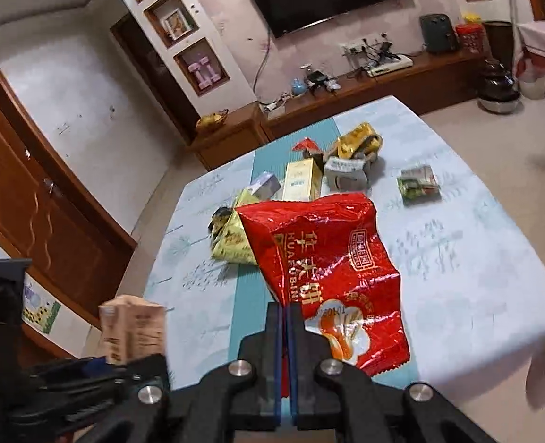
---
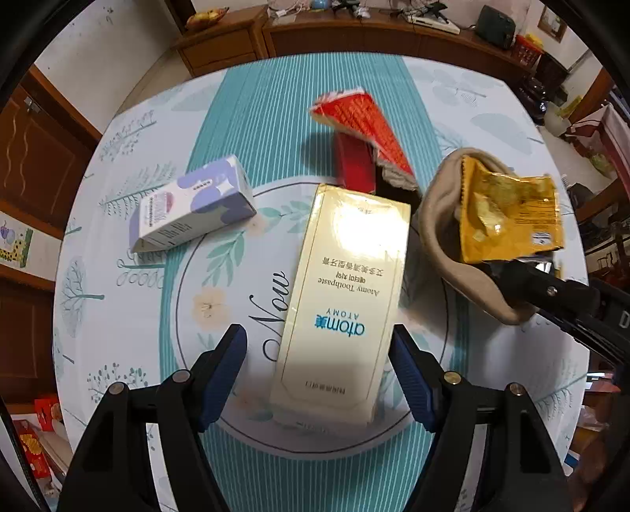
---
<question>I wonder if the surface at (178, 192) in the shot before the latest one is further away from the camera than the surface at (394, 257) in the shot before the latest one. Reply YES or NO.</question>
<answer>YES</answer>
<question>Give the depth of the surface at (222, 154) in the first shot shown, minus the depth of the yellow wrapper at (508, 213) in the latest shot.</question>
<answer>5.8 ft</answer>
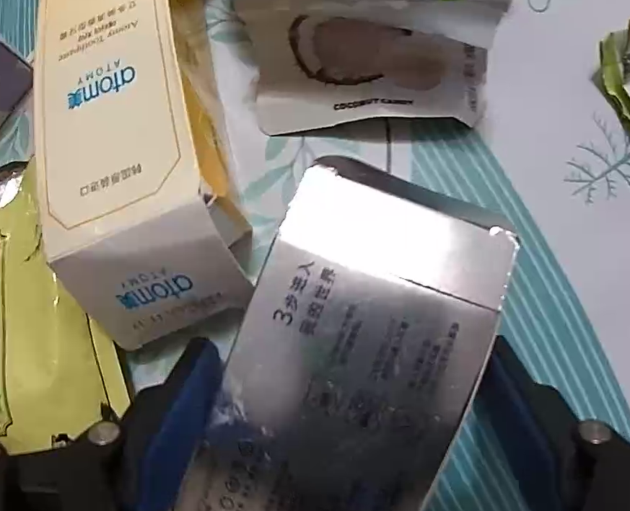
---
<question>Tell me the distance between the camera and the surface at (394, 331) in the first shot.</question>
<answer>around 0.4 ft</answer>
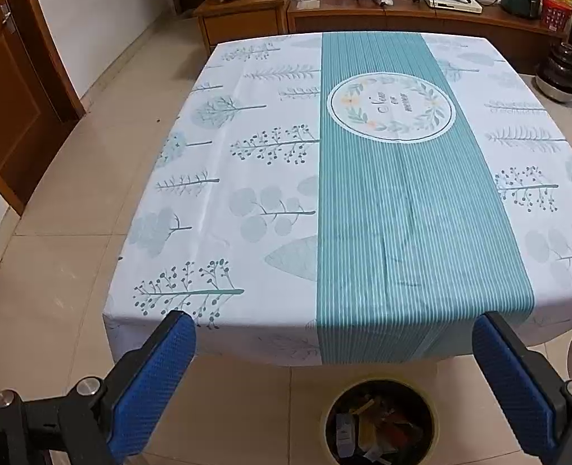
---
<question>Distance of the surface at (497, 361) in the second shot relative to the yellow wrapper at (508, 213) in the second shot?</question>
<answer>around 0.3 ft</answer>
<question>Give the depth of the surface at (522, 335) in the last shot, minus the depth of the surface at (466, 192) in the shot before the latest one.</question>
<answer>0.7 ft</answer>
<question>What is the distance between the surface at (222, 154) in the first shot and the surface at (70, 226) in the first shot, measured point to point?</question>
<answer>around 4.6 ft</answer>
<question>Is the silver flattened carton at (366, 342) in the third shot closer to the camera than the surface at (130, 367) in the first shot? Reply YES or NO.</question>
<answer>YES</answer>
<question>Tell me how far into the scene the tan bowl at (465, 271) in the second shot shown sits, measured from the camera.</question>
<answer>around 0.3 ft</answer>
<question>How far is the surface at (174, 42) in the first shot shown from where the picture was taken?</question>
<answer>around 5.6 ft</answer>
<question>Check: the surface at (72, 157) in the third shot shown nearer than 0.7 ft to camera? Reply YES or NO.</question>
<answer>YES</answer>
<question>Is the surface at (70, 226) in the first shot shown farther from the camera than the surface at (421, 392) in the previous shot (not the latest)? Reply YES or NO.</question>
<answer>YES</answer>
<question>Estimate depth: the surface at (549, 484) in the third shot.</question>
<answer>around 0.2 ft</answer>
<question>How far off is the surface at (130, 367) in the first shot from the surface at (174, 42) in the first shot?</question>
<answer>around 7.2 ft</answer>
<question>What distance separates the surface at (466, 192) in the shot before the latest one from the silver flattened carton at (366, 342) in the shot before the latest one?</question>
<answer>around 0.2 ft</answer>
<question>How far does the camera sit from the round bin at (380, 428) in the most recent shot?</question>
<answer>around 2.2 ft</answer>
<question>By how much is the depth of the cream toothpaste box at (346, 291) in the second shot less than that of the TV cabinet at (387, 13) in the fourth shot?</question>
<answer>4.7 ft</answer>
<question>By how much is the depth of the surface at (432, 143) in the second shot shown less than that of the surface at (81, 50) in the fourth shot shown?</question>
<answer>5.8 ft</answer>
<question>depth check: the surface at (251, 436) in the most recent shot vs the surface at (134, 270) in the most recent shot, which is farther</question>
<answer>the surface at (251, 436) in the most recent shot</answer>
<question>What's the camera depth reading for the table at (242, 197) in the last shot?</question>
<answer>around 1.4 ft</answer>
